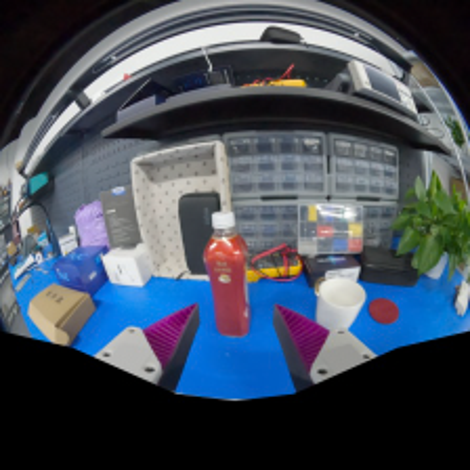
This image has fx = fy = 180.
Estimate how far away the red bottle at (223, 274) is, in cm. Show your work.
Actual span ≈ 5.4 cm
Edge pixels: (209, 275), (244, 274)
Apparent span = √((244 − 209)² + (275 − 274)²) = 35 px
Depth = focal length × actual span ÷ apparent span = 180 × 5.4 ÷ 35 = 27.8 cm
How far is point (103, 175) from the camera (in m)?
0.698
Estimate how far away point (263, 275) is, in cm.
49.0
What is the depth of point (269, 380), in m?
0.218
